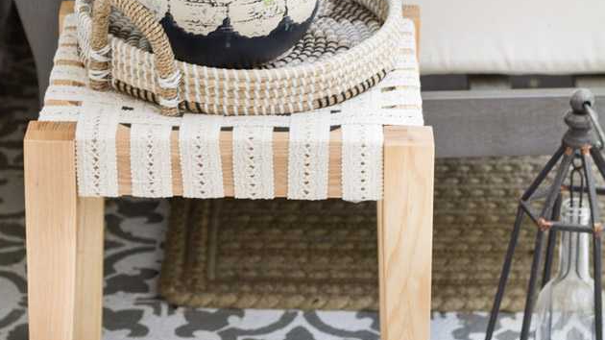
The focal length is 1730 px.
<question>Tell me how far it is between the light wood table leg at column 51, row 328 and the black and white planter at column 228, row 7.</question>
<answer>Around 0.39 metres, point to point.</answer>
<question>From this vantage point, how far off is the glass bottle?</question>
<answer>About 2.02 metres from the camera.</answer>
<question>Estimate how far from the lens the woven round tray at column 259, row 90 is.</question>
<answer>It's about 1.77 metres away.</answer>
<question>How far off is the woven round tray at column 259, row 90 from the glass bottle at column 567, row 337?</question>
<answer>Approximately 0.53 metres.</answer>
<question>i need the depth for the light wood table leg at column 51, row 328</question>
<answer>I'd estimate 1.82 metres.</answer>
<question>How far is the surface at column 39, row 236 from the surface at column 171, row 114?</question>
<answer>I get 0.19 metres.</answer>
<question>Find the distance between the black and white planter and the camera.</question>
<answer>Roughly 1.77 metres.</answer>
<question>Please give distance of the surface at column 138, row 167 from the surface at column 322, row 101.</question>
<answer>I'd say 0.20 metres.</answer>
